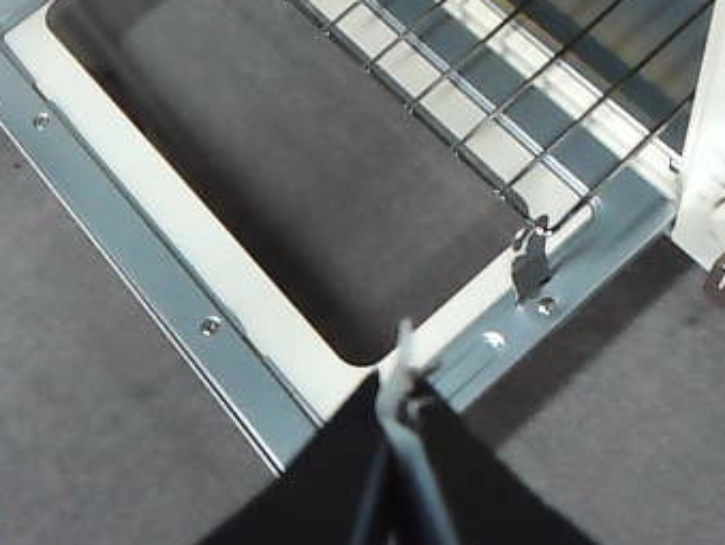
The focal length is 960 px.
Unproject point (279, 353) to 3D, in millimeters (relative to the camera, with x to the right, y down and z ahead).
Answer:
(-31, 30, 359)

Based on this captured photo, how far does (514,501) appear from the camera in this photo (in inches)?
3.73

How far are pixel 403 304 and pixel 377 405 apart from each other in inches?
10.61

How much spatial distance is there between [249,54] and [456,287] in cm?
15.0

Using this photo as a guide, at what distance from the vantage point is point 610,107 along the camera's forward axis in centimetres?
36.6

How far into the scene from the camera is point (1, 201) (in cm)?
44.0

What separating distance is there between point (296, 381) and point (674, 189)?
0.152 meters

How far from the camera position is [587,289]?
0.353 meters

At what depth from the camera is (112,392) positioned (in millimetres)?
399

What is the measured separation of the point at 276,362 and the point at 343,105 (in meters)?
0.126

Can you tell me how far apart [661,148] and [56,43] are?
258 millimetres

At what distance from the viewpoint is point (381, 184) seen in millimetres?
405

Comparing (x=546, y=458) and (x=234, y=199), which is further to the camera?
(x=234, y=199)

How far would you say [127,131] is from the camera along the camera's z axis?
15.70 inches

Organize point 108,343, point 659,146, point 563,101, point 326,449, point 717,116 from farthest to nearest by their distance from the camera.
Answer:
point 108,343 → point 563,101 → point 659,146 → point 717,116 → point 326,449

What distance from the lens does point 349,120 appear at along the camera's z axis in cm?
41.8

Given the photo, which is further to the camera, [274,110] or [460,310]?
[274,110]

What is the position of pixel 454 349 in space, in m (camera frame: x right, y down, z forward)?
(0.034, 0.028, 0.355)

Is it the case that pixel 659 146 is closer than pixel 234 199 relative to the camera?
Yes

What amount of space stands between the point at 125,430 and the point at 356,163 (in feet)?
0.471

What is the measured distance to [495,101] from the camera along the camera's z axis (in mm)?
389

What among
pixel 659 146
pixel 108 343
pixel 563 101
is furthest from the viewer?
pixel 108 343

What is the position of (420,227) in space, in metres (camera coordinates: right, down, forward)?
(0.024, -0.018, 0.395)
